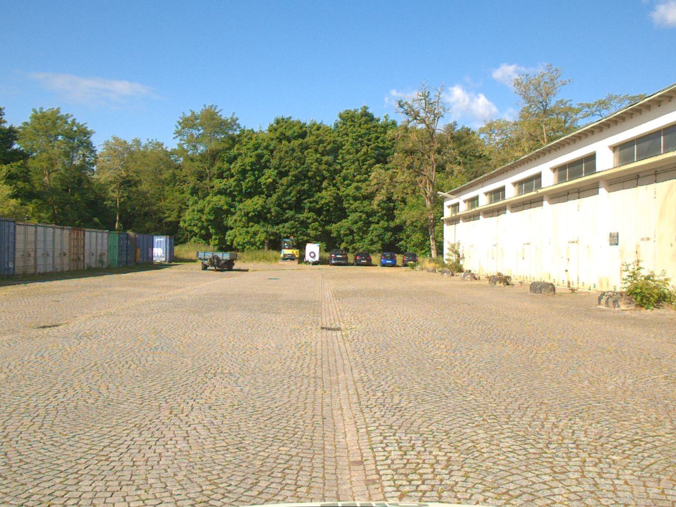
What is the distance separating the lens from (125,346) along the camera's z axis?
1113 cm

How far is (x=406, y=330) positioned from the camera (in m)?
13.7

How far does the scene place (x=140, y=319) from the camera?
15555 mm

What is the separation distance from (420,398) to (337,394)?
1008 mm

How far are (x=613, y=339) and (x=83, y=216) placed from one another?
74.7 metres

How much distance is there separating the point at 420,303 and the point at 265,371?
11.6 metres

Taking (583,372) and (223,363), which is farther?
(223,363)

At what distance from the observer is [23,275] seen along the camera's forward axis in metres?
32.6

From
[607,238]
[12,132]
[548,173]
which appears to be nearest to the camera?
[607,238]

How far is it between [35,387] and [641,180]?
18949 millimetres

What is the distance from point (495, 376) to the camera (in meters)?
8.38

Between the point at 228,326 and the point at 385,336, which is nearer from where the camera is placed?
the point at 385,336

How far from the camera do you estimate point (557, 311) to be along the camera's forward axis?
55.5ft

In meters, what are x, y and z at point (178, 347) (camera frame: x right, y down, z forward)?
(-2.58, 1.46, 11.09)

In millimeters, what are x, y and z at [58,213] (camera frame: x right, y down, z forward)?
(-30660, -4208, 74718)

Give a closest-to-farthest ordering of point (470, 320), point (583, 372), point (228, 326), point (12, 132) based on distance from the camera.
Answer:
1. point (583, 372)
2. point (228, 326)
3. point (470, 320)
4. point (12, 132)

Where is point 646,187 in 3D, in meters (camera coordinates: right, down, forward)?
(9.42, -1.92, 20.82)

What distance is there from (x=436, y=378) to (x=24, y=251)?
2927cm

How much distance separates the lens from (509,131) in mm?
71876

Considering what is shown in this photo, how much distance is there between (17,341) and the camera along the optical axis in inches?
473

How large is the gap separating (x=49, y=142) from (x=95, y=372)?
71903mm

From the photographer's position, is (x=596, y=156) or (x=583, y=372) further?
(x=596, y=156)

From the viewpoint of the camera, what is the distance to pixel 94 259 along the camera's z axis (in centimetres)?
4356
